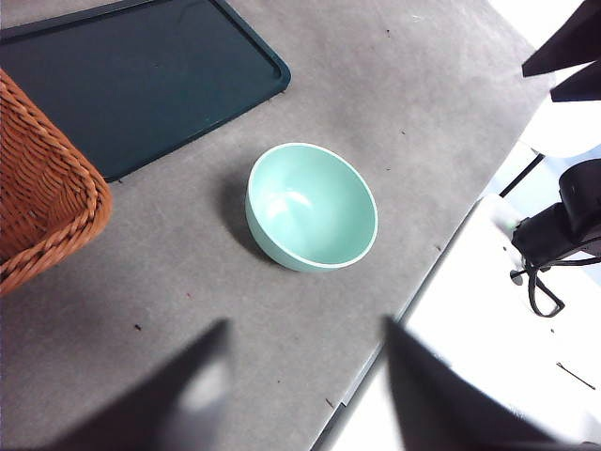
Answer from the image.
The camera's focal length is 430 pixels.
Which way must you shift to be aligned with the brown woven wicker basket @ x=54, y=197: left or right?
left
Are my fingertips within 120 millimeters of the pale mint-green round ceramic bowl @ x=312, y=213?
No
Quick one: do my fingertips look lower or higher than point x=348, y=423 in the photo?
Higher
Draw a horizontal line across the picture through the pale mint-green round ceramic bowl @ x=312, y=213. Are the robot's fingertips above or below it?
Below
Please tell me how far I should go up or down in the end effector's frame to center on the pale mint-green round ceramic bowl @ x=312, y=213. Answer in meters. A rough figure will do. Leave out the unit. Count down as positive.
0.06
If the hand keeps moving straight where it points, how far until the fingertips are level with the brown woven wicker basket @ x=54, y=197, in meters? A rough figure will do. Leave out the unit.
0.17
